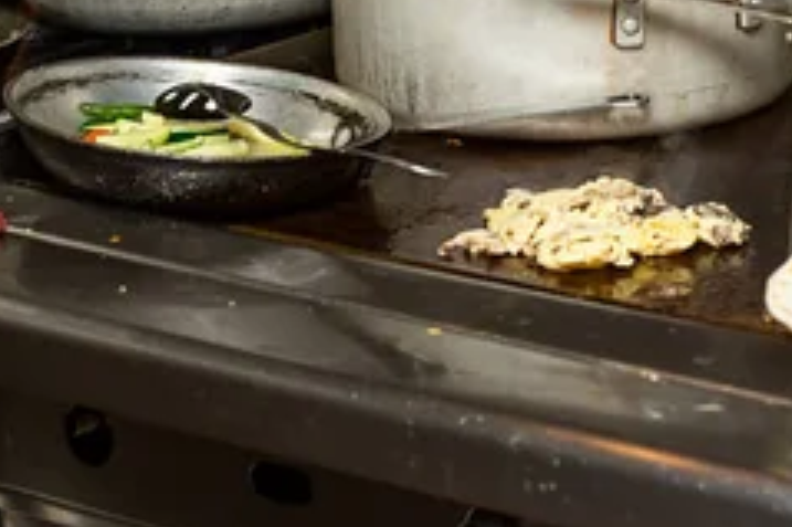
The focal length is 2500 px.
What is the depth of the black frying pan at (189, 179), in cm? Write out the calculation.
Edge pixels: (3, 105), (388, 133)
Physical span ≈ 29.3 cm
Span in the image = √((388 − 3)² + (133 − 105)²) = 386 px
Distance from the camera = focal length × physical span / span in the image = 2500 × 29.3 / 386 = 189.8 cm
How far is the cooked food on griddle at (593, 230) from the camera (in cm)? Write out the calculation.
Edge pixels: (440, 245), (750, 230)
Physical span ≈ 21.3 cm
Span in the image = √((750 − 440)² + (245 − 230)²) = 310 px
Distance from the camera = focal length × physical span / span in the image = 2500 × 21.3 / 310 = 171.8 cm
